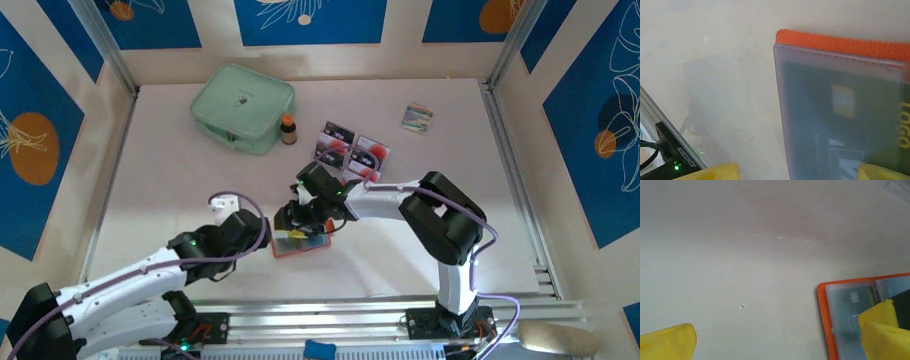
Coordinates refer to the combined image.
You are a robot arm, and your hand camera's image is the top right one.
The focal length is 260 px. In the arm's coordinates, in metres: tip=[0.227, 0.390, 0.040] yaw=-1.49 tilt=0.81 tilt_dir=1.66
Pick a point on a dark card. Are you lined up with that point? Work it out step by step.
Dark card: at (863, 122)
Going straight down, the gripper lands at: (831, 151)
Offset right in the picture ≈ 0.012 m
Offset up in the picture ≈ 0.020 m
Picture right, in the arm's axes = (cos(yaw), sin(yaw)) = (cos(-1.49), sin(-1.49)) = (0.081, -0.997)
Picture up, in the arm's axes = (-sin(yaw), cos(yaw)) = (0.997, 0.081)
Move = offset right · picture right + offset up · picture up = 0.012 · (0.081, -0.997) + 0.020 · (0.997, 0.081) = (0.021, -0.010) m
Target = tip + move = (0.227, 0.390) + (0.021, -0.010) = (0.248, 0.380) m
Length of the move = √(0.021² + (-0.010)²) = 0.023 m
Lined up (within 0.02 m)? 0.023 ≥ 0.02, so no
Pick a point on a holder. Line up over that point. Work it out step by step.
Holder: at (883, 48)
Going straight down, the gripper lands at: (831, 151)
Offset right in the picture ≈ 0.014 m
Offset up in the picture ≈ 0.046 m
Picture right, in the arm's axes = (cos(yaw), sin(yaw)) = (cos(-1.49), sin(-1.49)) = (0.081, -0.997)
Picture up, in the arm's axes = (-sin(yaw), cos(yaw)) = (0.997, 0.081)
Move = offset right · picture right + offset up · picture up = 0.014 · (0.081, -0.997) + 0.046 · (0.997, 0.081) = (0.047, -0.010) m
Target = tip + move = (0.227, 0.390) + (0.047, -0.010) = (0.274, 0.380) m
Length of the move = √(0.047² + (-0.010)²) = 0.048 m
Lined up already (within 0.02 m)? 0.048 ≥ 0.02, so no
